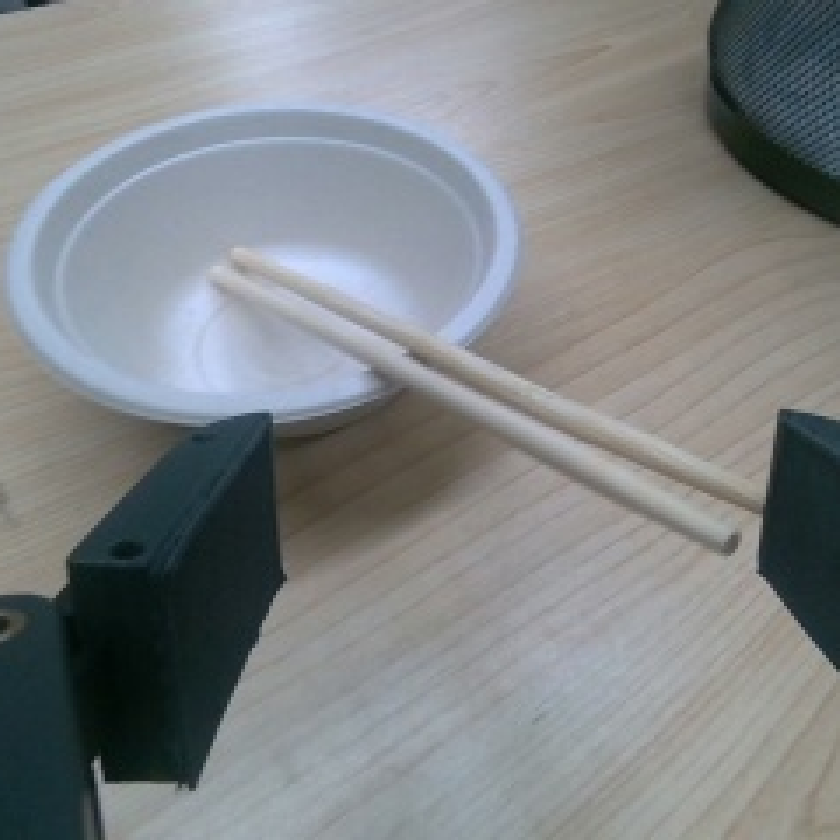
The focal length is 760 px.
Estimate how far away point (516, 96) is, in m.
0.34
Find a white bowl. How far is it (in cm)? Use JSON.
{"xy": [334, 187], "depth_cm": 23.5}
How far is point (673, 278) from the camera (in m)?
0.26
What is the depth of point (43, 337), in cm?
16.9
